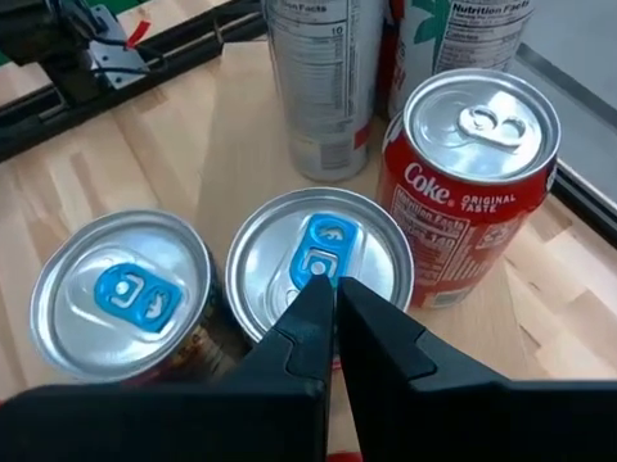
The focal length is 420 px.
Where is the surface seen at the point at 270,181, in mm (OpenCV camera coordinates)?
(-27, -35, 294)

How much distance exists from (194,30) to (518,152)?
564 millimetres

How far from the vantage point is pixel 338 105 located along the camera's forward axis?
0.222 meters

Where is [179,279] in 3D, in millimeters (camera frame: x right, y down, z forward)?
(-38, 14, 122)

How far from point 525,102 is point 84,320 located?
16.6cm

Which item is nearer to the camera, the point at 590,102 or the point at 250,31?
the point at 250,31

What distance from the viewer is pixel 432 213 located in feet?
0.500

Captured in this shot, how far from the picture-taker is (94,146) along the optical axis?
51.5cm

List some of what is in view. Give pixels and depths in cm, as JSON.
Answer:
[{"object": "blue-tabbed can", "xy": [318, 262], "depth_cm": 12.4}, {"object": "red Coke can", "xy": [473, 193], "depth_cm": 14.2}]

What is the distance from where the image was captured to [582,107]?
158.1 centimetres

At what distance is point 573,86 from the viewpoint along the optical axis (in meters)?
1.631

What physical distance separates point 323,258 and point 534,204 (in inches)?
3.21

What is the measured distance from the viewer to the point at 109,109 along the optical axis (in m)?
0.543

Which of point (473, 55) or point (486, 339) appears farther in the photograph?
point (486, 339)

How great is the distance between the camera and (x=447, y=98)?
15.7 centimetres

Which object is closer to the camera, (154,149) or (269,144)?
(269,144)

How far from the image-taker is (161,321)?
11.5 cm

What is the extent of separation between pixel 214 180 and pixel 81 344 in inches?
7.76
